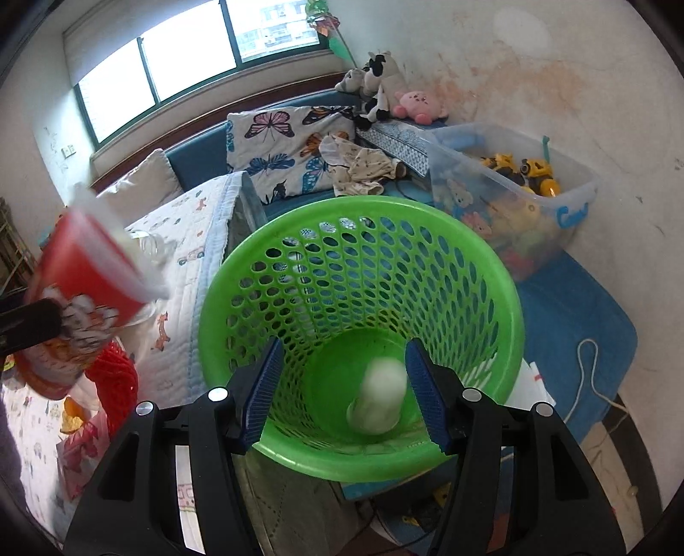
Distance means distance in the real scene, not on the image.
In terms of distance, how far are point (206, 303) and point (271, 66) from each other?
193.4cm

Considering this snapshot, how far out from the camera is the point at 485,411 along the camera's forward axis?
6.4 cm

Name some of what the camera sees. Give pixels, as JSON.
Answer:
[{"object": "green mesh basket", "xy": [299, 240]}, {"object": "clear toy bin", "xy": [513, 201]}]

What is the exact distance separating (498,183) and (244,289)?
504mm

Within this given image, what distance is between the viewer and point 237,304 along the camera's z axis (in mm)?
238

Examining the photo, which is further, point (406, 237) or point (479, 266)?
point (406, 237)

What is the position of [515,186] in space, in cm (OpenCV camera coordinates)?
(30.6, -15.9, 38.0)

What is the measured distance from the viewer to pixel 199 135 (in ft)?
3.367

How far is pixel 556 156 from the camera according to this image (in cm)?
46.5

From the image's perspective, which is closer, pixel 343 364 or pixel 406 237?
pixel 406 237

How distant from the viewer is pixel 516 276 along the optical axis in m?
0.524

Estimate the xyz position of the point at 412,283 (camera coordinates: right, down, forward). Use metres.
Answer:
(0.089, 0.010, 0.336)

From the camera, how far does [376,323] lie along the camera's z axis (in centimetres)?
42.3

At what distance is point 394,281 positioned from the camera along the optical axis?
0.352m

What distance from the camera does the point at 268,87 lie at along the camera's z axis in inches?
57.28

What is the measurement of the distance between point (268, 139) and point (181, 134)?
69.0cm

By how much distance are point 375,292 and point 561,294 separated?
0.483 metres

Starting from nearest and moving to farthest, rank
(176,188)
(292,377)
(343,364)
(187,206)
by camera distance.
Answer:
(292,377) < (343,364) < (187,206) < (176,188)
